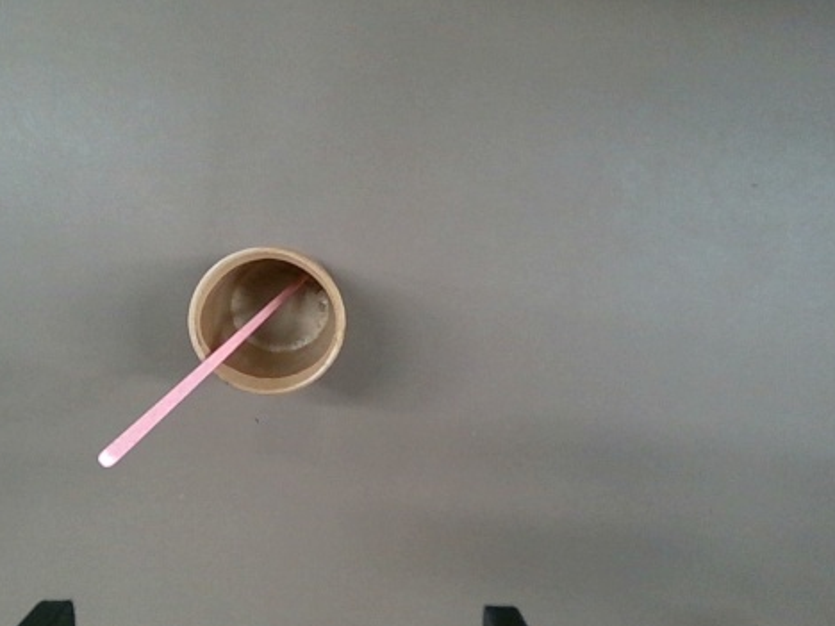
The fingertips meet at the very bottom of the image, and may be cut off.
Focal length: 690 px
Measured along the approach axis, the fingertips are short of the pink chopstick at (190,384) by 18 centimetres.
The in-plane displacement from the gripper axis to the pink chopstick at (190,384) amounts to 6 centimetres left and 3 centimetres up.
